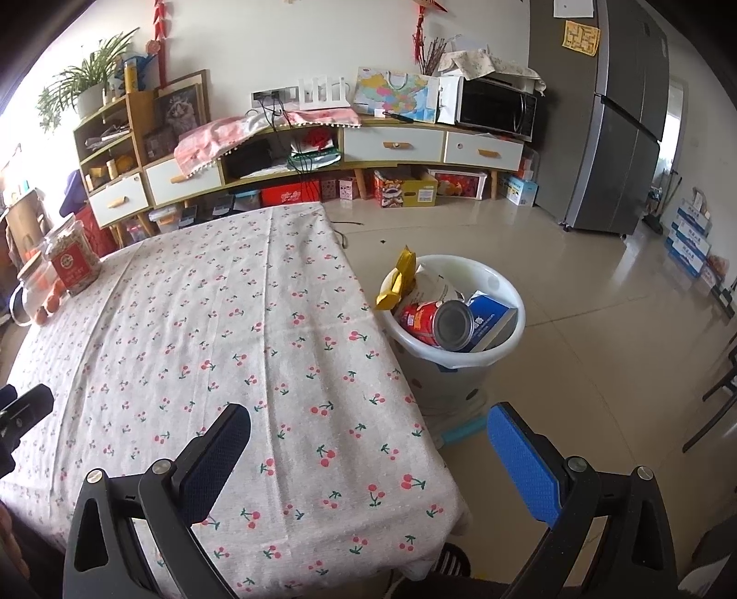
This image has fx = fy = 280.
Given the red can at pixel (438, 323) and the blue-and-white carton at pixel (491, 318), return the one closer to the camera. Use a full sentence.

Measured from the camera, the closer of the red can at pixel (438, 323) and the blue-and-white carton at pixel (491, 318) is the red can.

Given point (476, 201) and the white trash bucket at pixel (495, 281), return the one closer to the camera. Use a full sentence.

Measured from the camera, the closer of point (476, 201) and the white trash bucket at pixel (495, 281) is the white trash bucket at pixel (495, 281).

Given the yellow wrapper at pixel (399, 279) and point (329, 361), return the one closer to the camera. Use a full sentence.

Measured from the camera, the closer of the yellow wrapper at pixel (399, 279) and point (329, 361) is point (329, 361).

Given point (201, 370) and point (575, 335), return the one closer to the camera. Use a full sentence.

Measured from the camera, the closer of point (201, 370) and point (575, 335) is point (201, 370).

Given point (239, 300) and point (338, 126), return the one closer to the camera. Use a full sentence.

Measured from the camera, the closer of point (239, 300) and point (338, 126) is point (239, 300).

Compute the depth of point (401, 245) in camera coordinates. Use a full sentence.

The z-distance from the camera to point (401, 245) is 100.8 cm.

